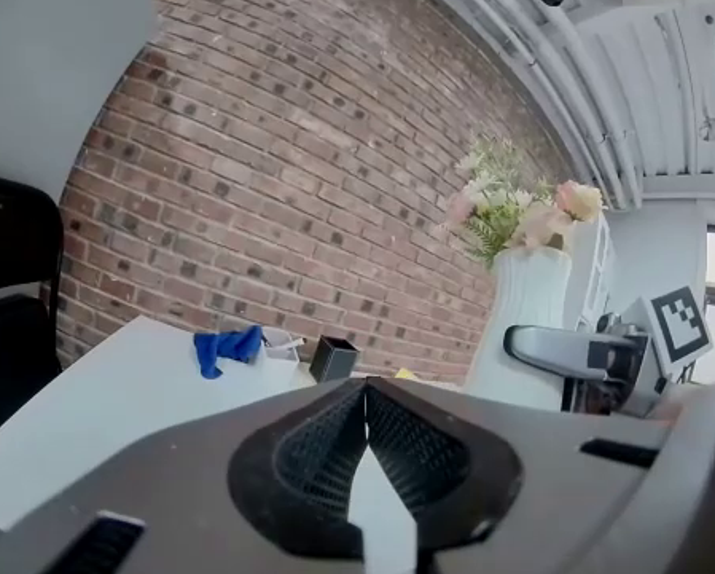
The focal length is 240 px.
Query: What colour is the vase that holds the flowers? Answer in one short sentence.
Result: The vase is white.
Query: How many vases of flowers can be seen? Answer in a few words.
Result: One vase
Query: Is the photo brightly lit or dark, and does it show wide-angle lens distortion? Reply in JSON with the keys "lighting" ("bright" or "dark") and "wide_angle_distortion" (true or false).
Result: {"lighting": "bright", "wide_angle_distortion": true}
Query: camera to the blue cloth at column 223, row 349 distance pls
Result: It's roughly 54.8 cm from the lens.
